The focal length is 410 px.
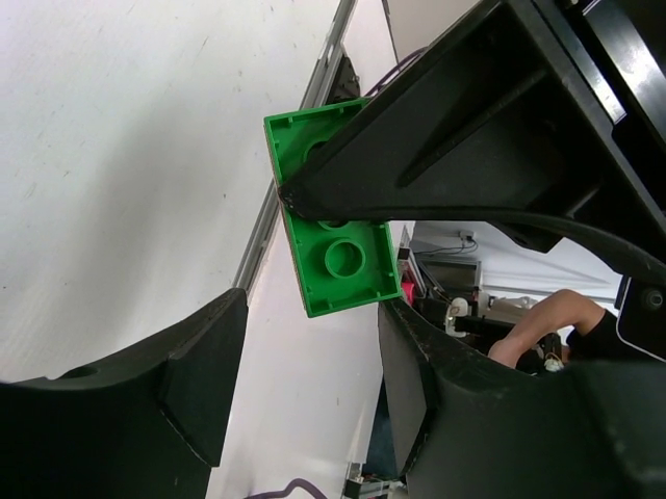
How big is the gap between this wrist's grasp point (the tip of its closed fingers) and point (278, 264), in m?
0.352

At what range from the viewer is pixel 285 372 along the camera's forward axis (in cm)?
53.5

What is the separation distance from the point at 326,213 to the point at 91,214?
0.226m

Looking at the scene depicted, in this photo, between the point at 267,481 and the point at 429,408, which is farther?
the point at 267,481

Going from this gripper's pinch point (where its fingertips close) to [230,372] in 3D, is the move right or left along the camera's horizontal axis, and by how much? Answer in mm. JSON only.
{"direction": "left", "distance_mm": 24}

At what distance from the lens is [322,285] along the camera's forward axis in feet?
0.428

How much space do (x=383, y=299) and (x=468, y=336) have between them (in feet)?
3.689

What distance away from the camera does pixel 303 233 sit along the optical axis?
12.7 cm

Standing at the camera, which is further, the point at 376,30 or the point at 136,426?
the point at 376,30

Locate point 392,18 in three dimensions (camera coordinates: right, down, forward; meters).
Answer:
(0.128, -0.447, 0.769)

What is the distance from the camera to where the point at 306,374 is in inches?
23.36

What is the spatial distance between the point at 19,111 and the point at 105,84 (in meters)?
0.063

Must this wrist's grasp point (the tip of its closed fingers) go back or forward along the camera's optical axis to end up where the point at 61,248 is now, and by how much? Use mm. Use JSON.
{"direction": "forward", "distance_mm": 113}

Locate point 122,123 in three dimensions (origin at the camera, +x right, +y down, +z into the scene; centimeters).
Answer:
(-14.7, -9.5, 29.4)

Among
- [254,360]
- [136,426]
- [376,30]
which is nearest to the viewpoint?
[136,426]

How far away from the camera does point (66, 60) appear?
25.4 centimetres

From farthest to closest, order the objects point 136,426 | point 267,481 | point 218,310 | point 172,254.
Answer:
1. point 267,481
2. point 172,254
3. point 218,310
4. point 136,426

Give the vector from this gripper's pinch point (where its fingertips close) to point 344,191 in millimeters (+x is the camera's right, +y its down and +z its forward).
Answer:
(11, -35, -30)

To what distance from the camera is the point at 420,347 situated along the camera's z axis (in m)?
0.091

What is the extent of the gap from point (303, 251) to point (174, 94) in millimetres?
271

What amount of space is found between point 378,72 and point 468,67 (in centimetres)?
71.0

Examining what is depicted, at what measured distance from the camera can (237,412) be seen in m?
0.445

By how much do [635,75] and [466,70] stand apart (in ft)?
0.145

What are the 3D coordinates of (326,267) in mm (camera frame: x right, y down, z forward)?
(0, 4, 129)

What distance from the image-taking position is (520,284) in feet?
9.404

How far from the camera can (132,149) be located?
0.304m
